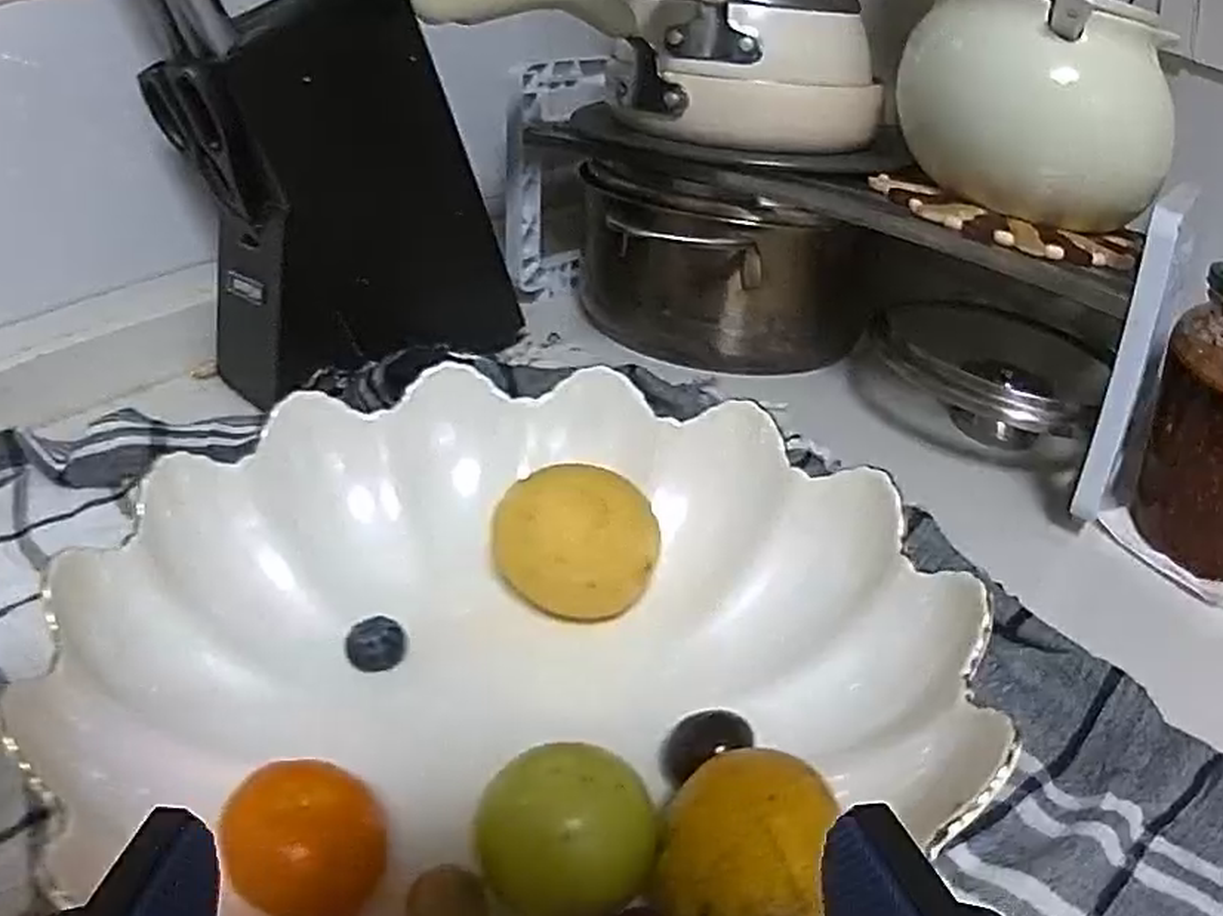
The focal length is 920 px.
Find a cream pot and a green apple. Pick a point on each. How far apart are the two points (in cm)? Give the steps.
Cream pot: at (1035, 99), depth ≈ 34.5 cm
Green apple: at (566, 827), depth ≈ 21.6 cm
Difference across the image ≈ 37.1 cm
Depth difference = 34.5 − 21.6 = 12.9 cm
Distance = √(difference across the image² + depth difference²) = √(37.1² + 12.9²) = 39.3 cm
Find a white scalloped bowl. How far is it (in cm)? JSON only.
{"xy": [196, 641], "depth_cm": 30.1}
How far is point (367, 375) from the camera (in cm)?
43.9
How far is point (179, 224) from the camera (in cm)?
49.7
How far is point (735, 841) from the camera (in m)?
0.205
